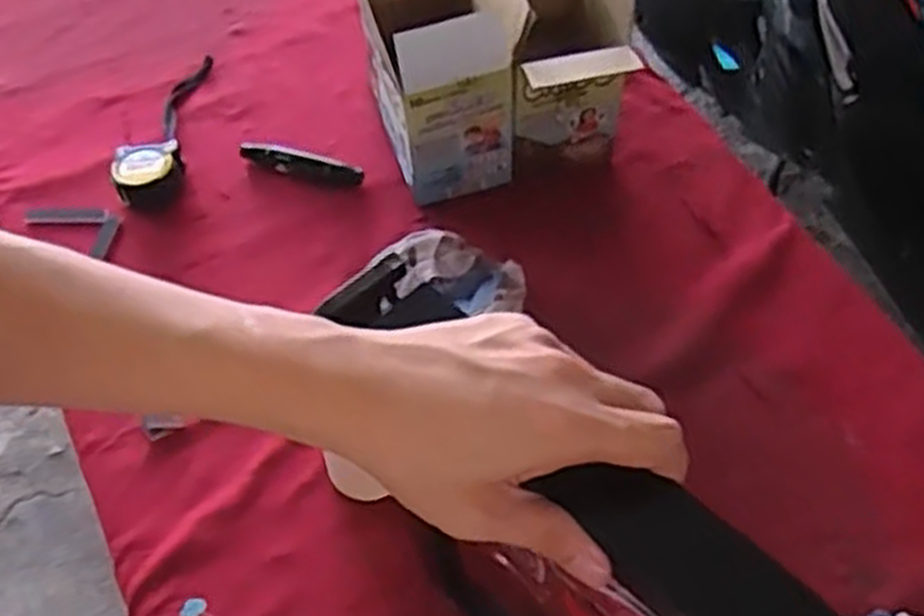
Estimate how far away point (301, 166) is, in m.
0.962
